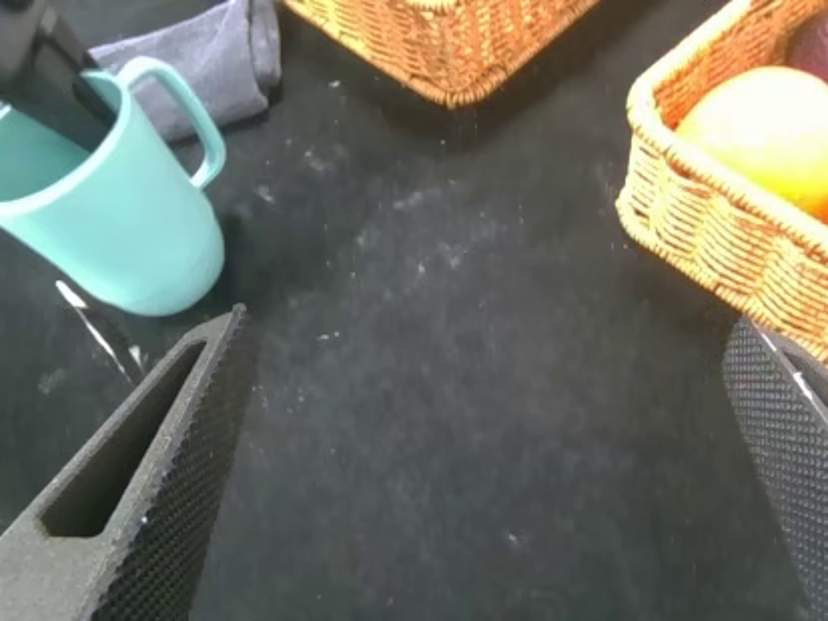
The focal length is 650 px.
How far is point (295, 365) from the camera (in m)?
0.317
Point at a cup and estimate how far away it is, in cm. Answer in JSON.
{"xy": [109, 211], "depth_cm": 26.5}
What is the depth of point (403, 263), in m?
0.332
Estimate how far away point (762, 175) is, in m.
0.246
